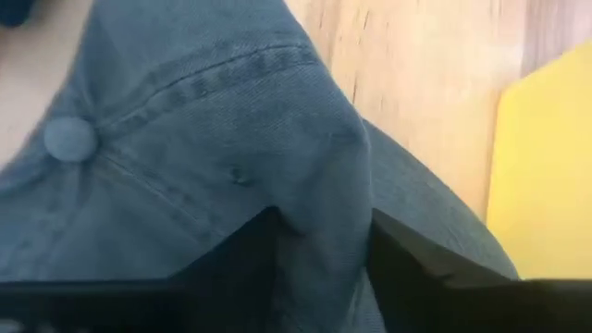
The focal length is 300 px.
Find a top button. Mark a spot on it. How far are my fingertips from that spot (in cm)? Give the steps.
Where the fingertips would meet: at (325, 219), depth ≈ 10.9 cm
Top button: at (70, 134), depth ≈ 11.2 cm
Ahead = object depth − fingertip depth = 11.2 − 10.9 = 0.3 cm
Right of the fingertips ≈ -9.5 cm
Down from the fingertips ≈ -3.1 cm
Straight-line distance = √(ahead² + right² + down²) = √(0.3² + (-9.5)² + (-3.1)²) = 10.0 cm
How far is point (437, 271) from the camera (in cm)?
6.3
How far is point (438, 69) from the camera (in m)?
0.17
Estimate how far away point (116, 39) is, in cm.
10.8
